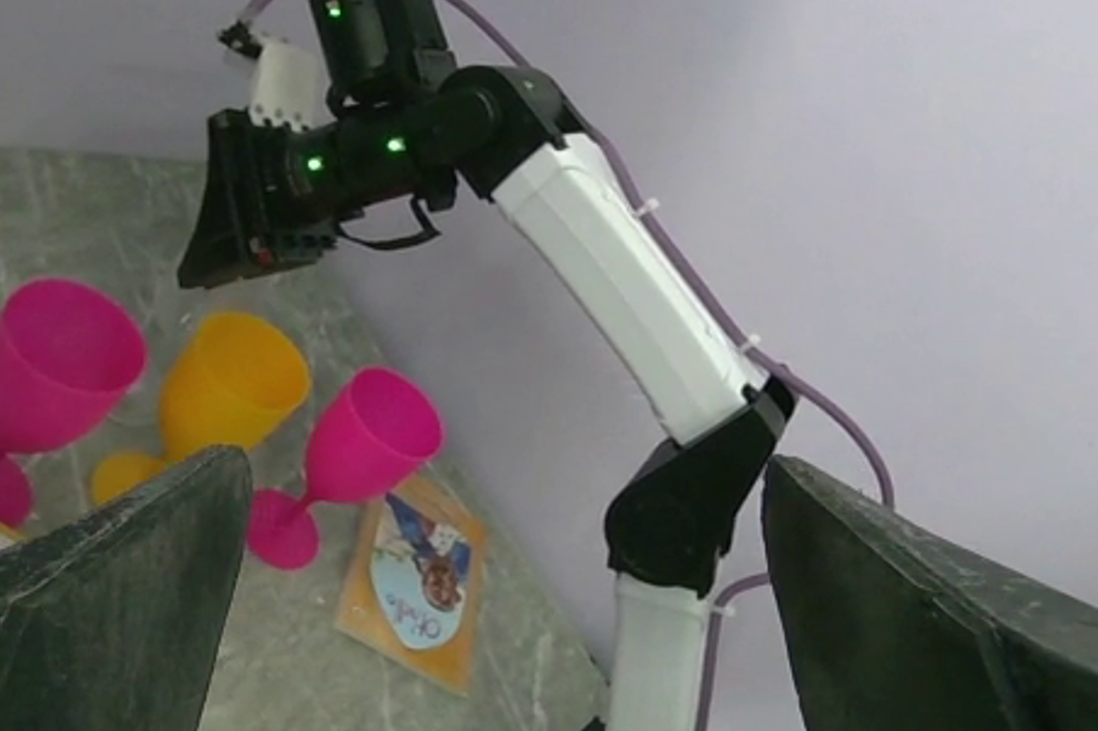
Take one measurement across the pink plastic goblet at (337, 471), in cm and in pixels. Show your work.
True size ≈ 18.3 cm
Opposite edges: (257, 552), (418, 391)
Apparent size = √((418 − 257)² + (552 − 391)²) = 228 px
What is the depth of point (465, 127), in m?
0.512
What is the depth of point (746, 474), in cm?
50.0
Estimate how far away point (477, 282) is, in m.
1.005
